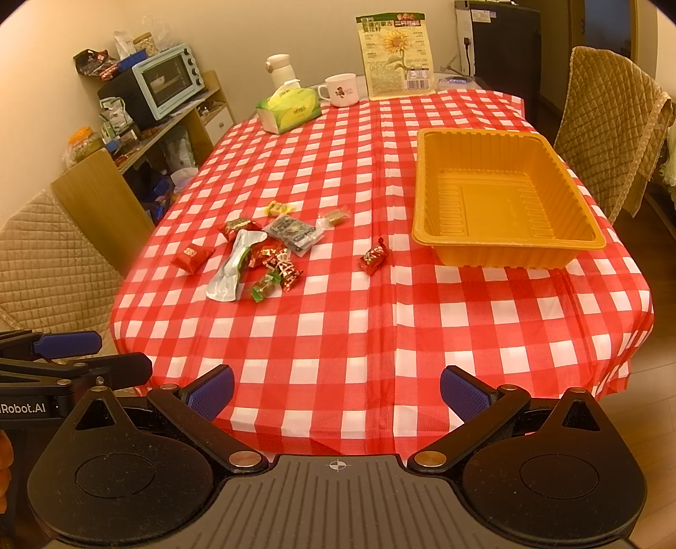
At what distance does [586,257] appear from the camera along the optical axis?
314 millimetres

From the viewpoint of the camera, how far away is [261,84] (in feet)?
4.436

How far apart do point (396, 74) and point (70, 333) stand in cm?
90.2

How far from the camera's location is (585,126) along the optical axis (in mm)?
691

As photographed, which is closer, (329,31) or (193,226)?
(193,226)

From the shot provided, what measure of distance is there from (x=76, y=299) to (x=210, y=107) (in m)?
1.158

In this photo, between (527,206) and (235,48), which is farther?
(235,48)

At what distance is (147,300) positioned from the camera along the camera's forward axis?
43.1 cm

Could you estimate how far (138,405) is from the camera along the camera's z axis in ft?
0.250

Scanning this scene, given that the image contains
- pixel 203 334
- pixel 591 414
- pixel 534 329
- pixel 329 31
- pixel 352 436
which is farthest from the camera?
pixel 329 31

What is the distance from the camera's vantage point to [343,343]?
1.052 feet

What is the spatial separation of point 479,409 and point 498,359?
208 millimetres

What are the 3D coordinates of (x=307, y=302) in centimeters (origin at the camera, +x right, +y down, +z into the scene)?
(-3.4, 1.2, 36.3)

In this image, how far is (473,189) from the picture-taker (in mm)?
430

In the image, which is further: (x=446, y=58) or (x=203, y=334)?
(x=446, y=58)

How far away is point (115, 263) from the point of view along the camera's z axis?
1117 mm

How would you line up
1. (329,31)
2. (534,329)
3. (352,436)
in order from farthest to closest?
1. (329,31)
2. (534,329)
3. (352,436)

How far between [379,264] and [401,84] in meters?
0.660

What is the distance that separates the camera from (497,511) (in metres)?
0.039

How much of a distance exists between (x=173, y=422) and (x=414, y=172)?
50.6 cm

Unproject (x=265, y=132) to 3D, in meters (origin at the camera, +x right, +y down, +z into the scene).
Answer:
(-0.191, -0.427, 0.755)

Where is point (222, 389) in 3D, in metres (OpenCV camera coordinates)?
(-0.045, 0.038, 0.115)

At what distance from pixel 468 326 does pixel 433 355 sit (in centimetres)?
5.1
